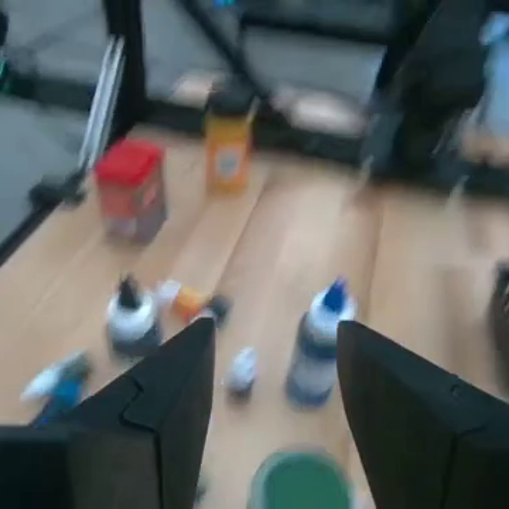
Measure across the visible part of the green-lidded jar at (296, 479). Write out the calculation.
True size ≈ 4.0 cm
Opposite edges: (253, 479), (345, 479)
Size in the image = 345 - 253 = 92 px
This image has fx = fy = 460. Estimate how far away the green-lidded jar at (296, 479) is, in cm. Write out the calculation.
Distance = focal length × true size / size in the image = 460 × 4.0 / 92 = 20.0 cm
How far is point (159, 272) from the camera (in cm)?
42.9
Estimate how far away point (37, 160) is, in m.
0.559
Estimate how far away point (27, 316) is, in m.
0.384
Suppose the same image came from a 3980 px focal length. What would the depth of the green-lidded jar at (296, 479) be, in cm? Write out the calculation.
Distance = focal length × true size / size in the image = 3980 × 4.0 / 92 = 173.0 cm
